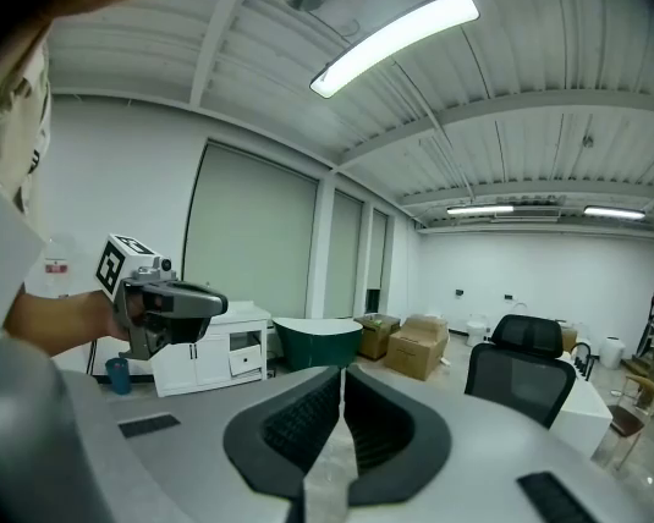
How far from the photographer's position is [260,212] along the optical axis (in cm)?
224.2

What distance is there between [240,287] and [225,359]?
0.88 metres

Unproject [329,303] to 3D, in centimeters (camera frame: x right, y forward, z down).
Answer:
(3.4, 291.4, 67.6)

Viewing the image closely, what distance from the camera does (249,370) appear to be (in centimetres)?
152.5

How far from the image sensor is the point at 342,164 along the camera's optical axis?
246.3 centimetres

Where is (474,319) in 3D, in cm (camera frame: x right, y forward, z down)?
(315.3, 311.2, 120.7)

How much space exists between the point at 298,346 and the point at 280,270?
1.02 meters

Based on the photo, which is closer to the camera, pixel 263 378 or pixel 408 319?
pixel 263 378

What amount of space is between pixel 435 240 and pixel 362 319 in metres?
3.20

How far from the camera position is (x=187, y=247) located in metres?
1.74

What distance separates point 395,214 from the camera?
383.9 centimetres

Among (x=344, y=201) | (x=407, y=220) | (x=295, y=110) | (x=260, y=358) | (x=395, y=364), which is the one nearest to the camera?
(x=260, y=358)

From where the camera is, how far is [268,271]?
2.30 meters

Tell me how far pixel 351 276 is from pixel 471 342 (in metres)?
2.85

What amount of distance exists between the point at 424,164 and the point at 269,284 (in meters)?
2.76

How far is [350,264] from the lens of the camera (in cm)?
320.2

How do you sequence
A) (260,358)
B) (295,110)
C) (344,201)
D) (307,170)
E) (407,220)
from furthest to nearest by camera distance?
(407,220) → (344,201) → (307,170) → (295,110) → (260,358)

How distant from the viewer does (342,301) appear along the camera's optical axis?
10.155ft

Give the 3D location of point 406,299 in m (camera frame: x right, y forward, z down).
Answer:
(1.906, 4.121, 0.916)

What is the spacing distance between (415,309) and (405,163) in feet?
11.76

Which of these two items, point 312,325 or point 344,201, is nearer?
point 312,325

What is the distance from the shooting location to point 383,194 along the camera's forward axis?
3.25 m

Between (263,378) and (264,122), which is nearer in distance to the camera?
(263,378)
